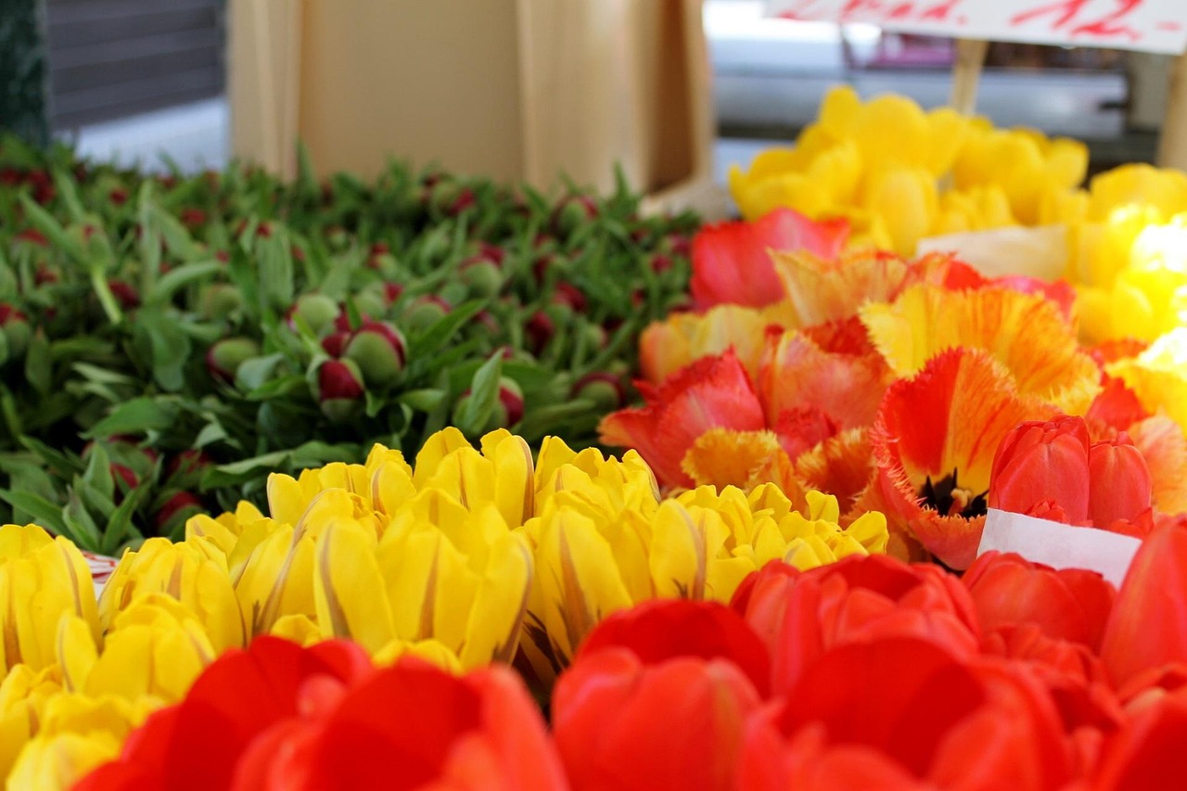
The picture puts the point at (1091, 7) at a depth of 45.1 in.
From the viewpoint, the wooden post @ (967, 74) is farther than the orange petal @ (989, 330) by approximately 25.7 in.
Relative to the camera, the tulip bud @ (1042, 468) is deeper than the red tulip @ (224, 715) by 5.2 in.
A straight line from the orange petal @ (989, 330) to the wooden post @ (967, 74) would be 27.4 in long.
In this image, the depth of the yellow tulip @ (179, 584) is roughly 23.3 in.
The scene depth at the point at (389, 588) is 22.5 in.
